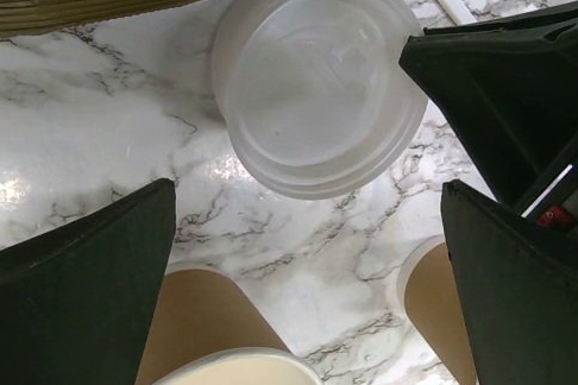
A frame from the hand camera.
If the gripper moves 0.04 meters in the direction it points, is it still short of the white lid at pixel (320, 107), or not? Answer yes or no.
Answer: Yes.
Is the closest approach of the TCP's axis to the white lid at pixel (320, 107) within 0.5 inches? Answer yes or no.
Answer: No.
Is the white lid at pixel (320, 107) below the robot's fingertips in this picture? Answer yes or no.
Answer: No.
